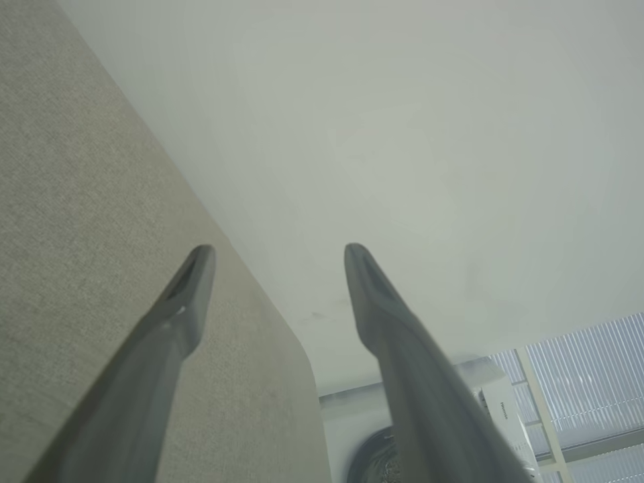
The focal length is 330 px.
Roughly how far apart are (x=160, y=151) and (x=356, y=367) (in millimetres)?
1024

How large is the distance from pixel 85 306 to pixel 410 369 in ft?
0.695

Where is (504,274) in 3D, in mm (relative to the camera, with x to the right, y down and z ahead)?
(511, 93, 971)

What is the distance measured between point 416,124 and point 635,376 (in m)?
1.517

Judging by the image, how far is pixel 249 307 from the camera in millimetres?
470

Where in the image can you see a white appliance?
(495, 403)

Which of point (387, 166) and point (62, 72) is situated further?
point (387, 166)

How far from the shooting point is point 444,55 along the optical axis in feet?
1.851

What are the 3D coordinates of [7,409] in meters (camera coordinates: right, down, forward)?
(-0.149, 0.081, 0.139)

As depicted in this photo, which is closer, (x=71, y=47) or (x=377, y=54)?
(x=71, y=47)

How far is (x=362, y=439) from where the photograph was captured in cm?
113.3

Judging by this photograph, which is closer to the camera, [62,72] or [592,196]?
[62,72]

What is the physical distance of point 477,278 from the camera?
3.167ft

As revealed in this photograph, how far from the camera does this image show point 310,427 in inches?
22.66

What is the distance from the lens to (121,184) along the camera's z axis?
0.270 m

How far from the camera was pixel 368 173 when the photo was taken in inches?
27.22

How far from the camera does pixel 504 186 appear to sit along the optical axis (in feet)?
2.523

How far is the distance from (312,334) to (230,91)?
28.94 inches
